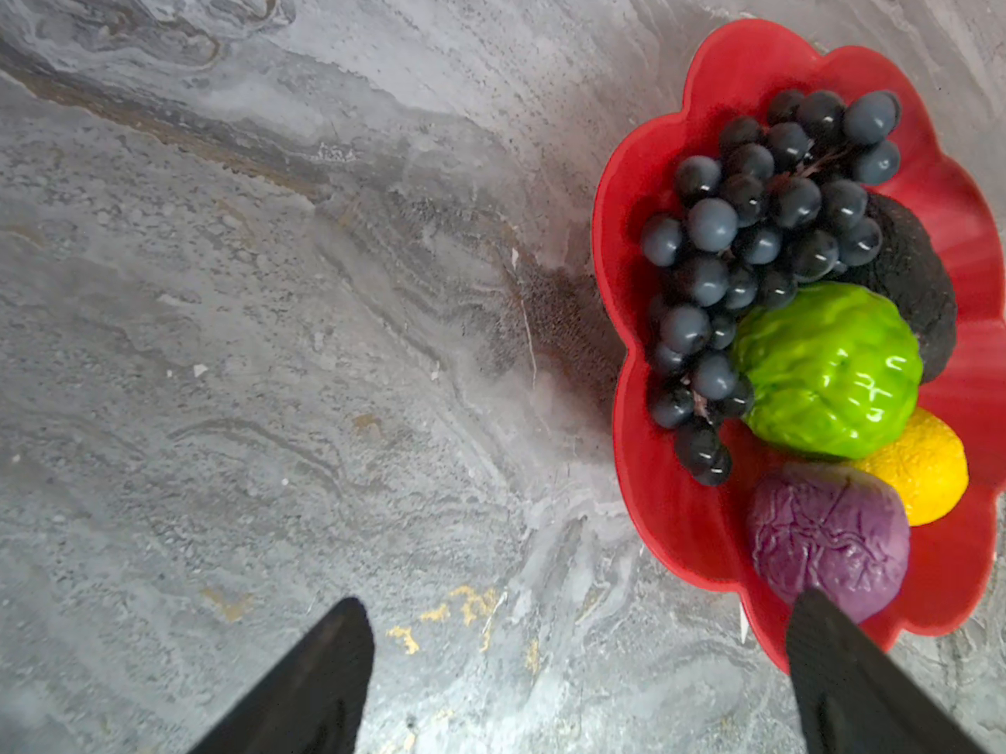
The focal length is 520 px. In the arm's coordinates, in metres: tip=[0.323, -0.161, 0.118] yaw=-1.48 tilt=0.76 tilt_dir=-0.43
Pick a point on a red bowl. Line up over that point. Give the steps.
Red bowl: pixel (756, 60)
Going straight down, the gripper lands at: (447, 525)
Error right in the picture ≈ 0.110 m
Error up in the picture ≈ 0.173 m
Picture right, in the arm's axes = (cos(yaw), sin(yaw)) = (cos(-1.48), sin(-1.48)) = (0.091, -0.996)
Picture up, in the arm's axes = (-sin(yaw), cos(yaw)) = (0.996, 0.091)
Move = error right × picture right + error up × picture up = 0.110 × (0.091, -0.996) + 0.173 × (0.996, 0.091) = (0.182, -0.094) m
Goal = tip + move = (0.323, -0.161) + (0.182, -0.094) = (0.505, -0.255) m
Length of the move = √(0.182² + (-0.094)²) = 0.205 m
Lined up before the move (within 0.02 m)? 0.205 ≥ 0.02, so no
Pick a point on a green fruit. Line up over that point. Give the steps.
Green fruit: pixel (828, 353)
Going straight down, the gripper lands at: (447, 525)
Error right in the picture ≈ 0.118 m
Error up in the picture ≈ 0.056 m
Picture right, in the arm's axes = (cos(yaw), sin(yaw)) = (cos(-1.48), sin(-1.48)) = (0.091, -0.996)
Picture up, in the arm's axes = (-sin(yaw), cos(yaw)) = (0.996, 0.091)
Move = error right × picture right + error up × picture up = 0.118 × (0.091, -0.996) + 0.056 × (0.996, 0.091) = (0.067, -0.112) m
Goal = tip + move = (0.323, -0.161) + (0.067, -0.112) = (0.390, -0.273) m
Length of the move = √(0.067² + (-0.112)²) = 0.131 m
Lined up before the move (within 0.02 m)? 0.131 ≥ 0.02, so no
